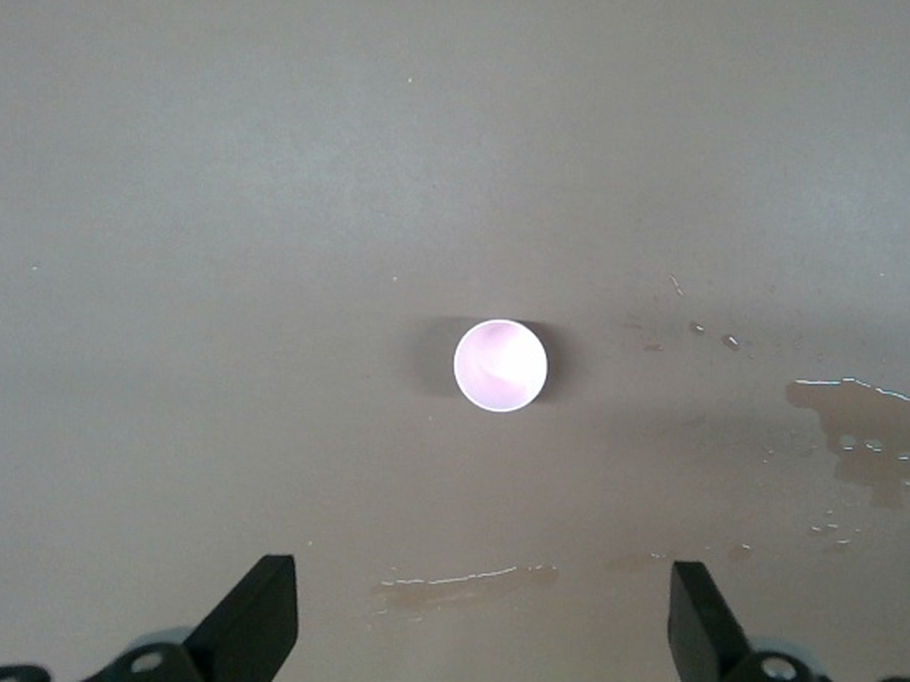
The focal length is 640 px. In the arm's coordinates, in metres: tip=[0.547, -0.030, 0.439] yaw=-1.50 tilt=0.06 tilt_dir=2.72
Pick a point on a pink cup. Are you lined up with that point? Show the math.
Pink cup: pixel (499, 358)
Where the gripper would land: (526, 362)
Offset right in the picture ≈ -0.025 m
Offset up in the picture ≈ 0.002 m
Picture right, in the arm's axes = (cos(yaw), sin(yaw)) = (cos(-1.50), sin(-1.50)) = (0.071, -0.997)
Picture up, in the arm's axes = (-sin(yaw), cos(yaw)) = (0.997, 0.071)
Move = offset right × picture right + offset up × picture up = -0.025 × (0.071, -0.997) + 0.002 × (0.997, 0.071) = (0.000, 0.025) m
Target = tip + move = (0.547, -0.030) + (0.000, 0.025) = (0.547, -0.005) m
Distance to move = √(0.000² + 0.025²) = 0.025 m
Lined up (within 0.02 m)? 0.025 ≥ 0.02, so no
